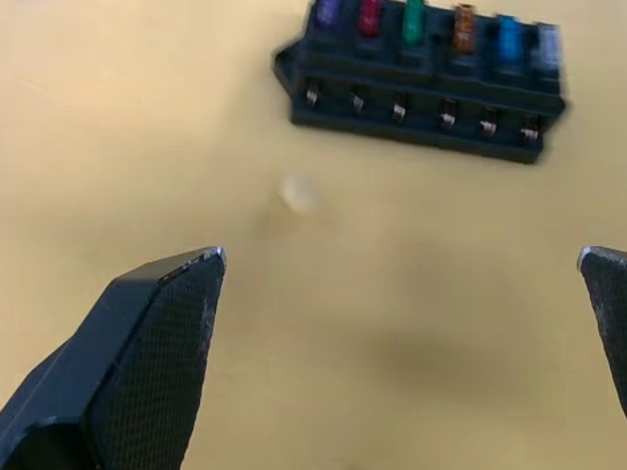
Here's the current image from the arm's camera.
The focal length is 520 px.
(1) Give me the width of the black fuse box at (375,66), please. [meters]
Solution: approximately 0.049 m
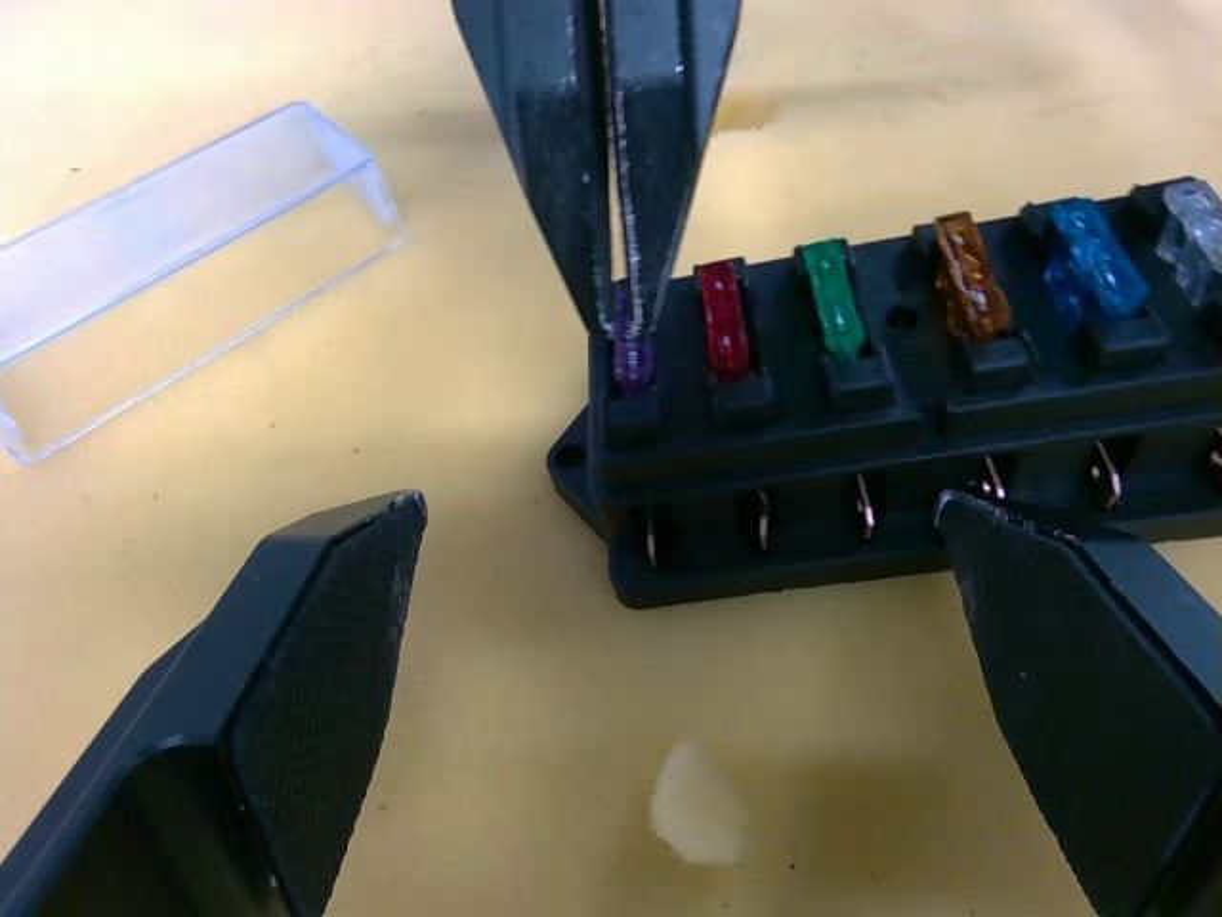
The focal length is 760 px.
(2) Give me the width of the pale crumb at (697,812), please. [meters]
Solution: approximately 0.014 m
